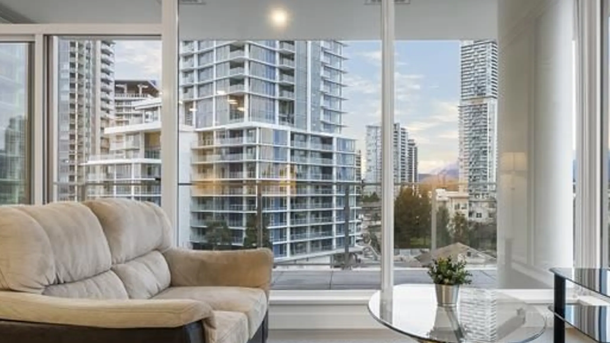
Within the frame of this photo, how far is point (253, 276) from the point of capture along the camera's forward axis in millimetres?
3135

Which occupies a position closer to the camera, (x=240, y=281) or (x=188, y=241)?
(x=240, y=281)

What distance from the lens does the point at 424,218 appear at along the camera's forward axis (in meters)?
4.17

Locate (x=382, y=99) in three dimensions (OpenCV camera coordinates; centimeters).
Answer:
(59, -54, 411)

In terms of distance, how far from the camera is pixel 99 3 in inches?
171

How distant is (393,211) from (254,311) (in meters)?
1.75

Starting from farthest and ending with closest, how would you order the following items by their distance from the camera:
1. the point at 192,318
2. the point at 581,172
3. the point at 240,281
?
1. the point at 581,172
2. the point at 240,281
3. the point at 192,318

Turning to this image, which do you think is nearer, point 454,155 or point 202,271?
point 202,271

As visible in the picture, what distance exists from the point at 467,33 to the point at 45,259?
11.2 feet

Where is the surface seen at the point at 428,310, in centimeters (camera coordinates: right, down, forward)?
(59, 66, 249)

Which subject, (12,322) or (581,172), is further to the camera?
(581,172)

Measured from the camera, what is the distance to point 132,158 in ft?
14.6

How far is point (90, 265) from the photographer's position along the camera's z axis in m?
2.43

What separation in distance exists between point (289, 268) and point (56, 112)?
2.21 meters

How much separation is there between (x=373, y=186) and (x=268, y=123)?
103cm

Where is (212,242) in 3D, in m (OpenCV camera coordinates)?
(-0.74, 0.59, 4.45)

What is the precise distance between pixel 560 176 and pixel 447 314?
2202 mm

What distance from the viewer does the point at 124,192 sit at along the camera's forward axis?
14.6ft

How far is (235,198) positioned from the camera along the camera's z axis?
455 cm

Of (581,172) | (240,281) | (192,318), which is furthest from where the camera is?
(581,172)

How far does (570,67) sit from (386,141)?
152cm

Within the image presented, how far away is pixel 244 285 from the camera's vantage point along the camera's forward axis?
3.13 metres

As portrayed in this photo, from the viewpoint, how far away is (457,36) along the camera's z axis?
13.9ft
